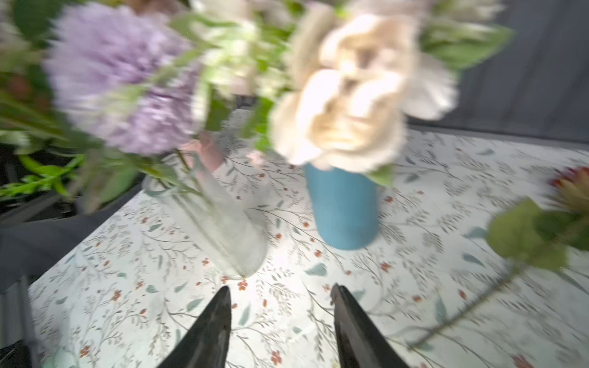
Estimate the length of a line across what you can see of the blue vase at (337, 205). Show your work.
Actual size: about 8.3 cm
Edge pixels: (313, 207), (377, 204)
Size in pixels = sqrt((377 - 313)^2 + (207 - 204)^2) = 64 px
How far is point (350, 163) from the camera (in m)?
0.08
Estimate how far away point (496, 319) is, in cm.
22.7
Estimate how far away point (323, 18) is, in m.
0.07
